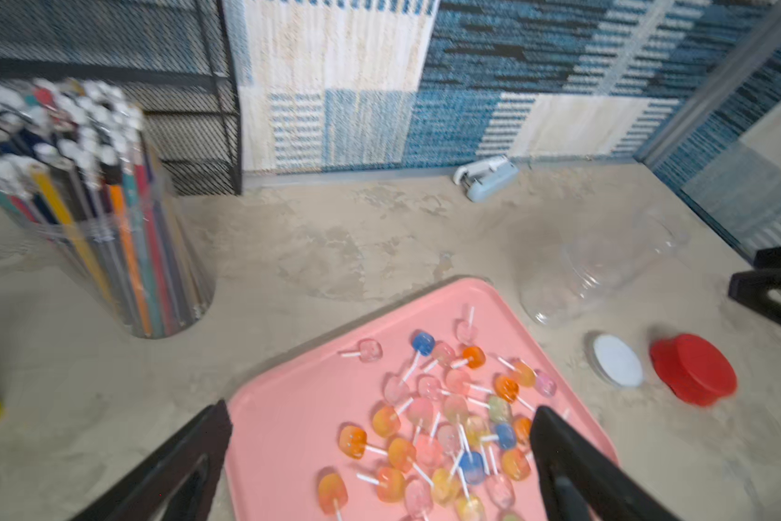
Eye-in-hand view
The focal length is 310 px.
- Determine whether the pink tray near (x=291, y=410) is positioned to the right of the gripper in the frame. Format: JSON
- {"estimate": false}
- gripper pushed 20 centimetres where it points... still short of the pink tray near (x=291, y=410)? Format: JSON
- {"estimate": false}
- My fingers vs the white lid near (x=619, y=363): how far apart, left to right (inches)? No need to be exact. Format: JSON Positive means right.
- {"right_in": 10}
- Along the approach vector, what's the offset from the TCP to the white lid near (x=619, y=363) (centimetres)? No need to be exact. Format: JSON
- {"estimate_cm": 19}
